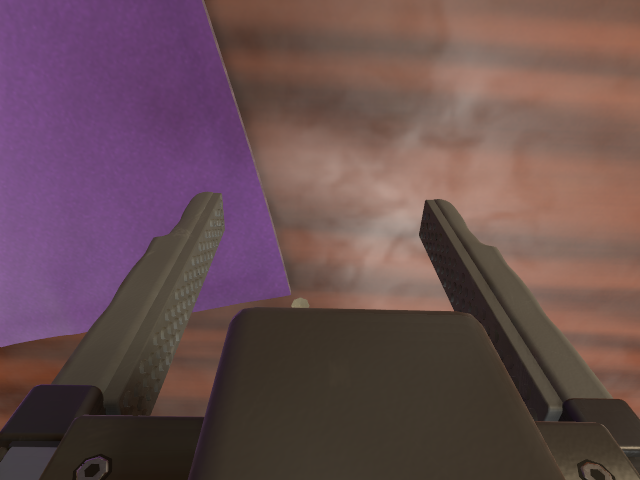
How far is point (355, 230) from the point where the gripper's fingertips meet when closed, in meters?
0.064

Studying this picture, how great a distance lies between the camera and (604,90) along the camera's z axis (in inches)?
7.67

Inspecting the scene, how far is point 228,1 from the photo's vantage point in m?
0.175

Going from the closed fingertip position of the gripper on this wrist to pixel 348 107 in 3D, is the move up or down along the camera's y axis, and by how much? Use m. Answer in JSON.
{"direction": "up", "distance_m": 0.053}

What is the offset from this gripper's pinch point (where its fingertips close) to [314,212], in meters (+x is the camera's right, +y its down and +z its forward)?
(-0.004, -0.005, 0.056)

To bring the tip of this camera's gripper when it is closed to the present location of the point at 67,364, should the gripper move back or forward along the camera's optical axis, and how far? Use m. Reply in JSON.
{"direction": "back", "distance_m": 0.086}

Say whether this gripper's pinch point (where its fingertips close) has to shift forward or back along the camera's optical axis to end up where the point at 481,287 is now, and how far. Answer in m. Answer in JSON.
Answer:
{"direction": "back", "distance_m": 0.056}

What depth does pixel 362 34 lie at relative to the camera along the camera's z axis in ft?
0.597

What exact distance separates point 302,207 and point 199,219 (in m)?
0.088

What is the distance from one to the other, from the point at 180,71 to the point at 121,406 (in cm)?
15.4

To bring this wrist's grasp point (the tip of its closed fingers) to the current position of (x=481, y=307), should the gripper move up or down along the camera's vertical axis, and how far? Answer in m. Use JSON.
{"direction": "down", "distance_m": 0.028}

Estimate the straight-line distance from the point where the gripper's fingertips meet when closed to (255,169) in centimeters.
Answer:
5.6

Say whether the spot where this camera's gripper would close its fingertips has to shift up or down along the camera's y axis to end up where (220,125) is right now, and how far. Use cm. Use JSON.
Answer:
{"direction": "up", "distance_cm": 4.4}

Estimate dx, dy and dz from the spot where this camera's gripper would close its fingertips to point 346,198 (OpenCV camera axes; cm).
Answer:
(1.3, -1.2, 5.2)

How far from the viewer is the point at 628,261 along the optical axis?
9.53 inches

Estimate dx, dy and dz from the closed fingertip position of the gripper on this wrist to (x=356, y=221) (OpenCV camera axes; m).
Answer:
(0.019, 0.000, 0.059)

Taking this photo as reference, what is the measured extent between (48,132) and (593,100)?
0.262m

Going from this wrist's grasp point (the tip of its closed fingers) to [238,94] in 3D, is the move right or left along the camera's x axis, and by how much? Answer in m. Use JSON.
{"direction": "left", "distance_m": 0.040}

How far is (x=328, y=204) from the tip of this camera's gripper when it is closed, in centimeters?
5.4

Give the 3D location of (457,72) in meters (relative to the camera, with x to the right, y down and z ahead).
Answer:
(0.064, -0.077, 0.190)
